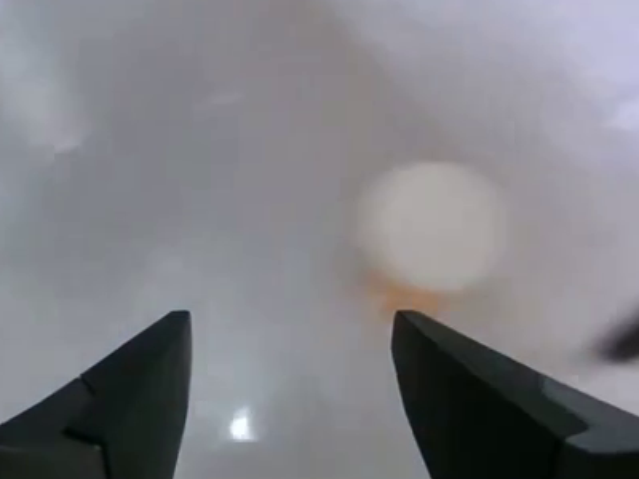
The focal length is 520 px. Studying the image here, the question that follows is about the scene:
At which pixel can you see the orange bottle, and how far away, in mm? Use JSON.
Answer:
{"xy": [432, 230], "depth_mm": 238}

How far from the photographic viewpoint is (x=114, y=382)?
0.070 meters

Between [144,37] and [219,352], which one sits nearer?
[219,352]

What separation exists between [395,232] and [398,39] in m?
0.109

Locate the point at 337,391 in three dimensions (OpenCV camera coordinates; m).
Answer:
(0.007, 0.062, 0.214)

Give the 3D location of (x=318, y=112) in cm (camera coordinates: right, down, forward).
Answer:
(-0.1, -6.4, 26.6)

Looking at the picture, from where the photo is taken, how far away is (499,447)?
7.3 cm

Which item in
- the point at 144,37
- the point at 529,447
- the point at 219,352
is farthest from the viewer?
the point at 144,37

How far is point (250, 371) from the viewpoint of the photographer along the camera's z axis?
21.9 centimetres

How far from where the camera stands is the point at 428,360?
0.092 metres

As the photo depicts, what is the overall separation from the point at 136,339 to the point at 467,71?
23.0 cm

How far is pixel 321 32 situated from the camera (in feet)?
0.939

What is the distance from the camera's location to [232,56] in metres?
0.286

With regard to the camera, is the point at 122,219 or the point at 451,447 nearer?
the point at 451,447

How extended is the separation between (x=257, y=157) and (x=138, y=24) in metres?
0.123

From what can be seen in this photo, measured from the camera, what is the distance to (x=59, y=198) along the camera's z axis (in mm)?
261

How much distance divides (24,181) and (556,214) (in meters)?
0.264

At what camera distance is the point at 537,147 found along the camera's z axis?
24.9 cm
